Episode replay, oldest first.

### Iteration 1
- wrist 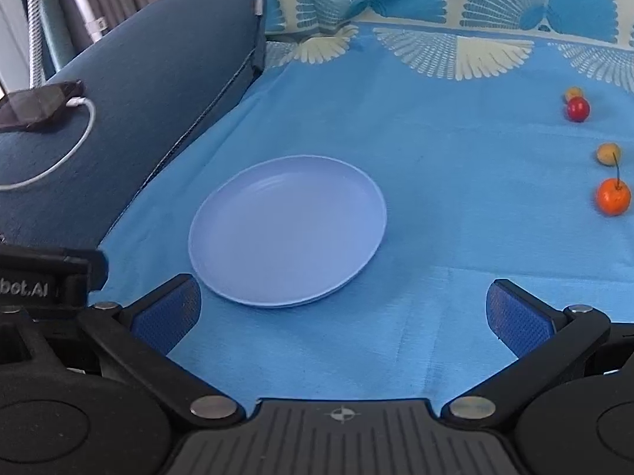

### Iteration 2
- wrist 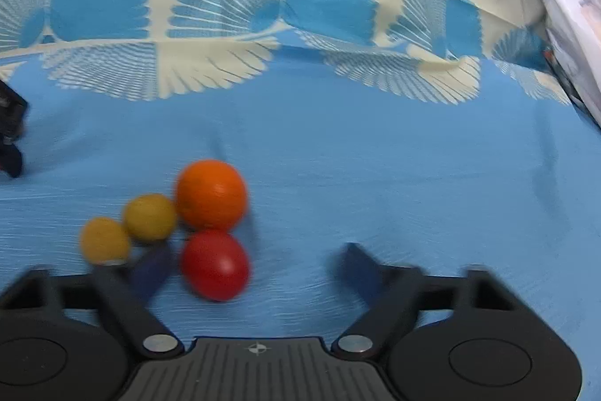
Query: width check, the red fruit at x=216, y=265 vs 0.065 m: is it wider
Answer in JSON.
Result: {"answer": false}
